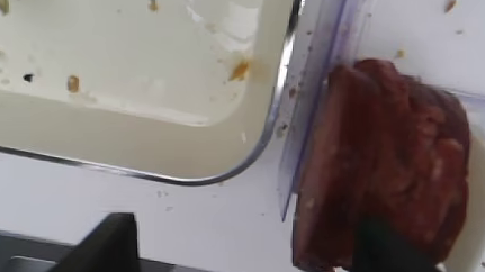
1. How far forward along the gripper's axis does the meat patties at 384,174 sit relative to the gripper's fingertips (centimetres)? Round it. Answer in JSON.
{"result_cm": 3}
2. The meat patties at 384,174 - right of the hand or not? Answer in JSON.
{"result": true}
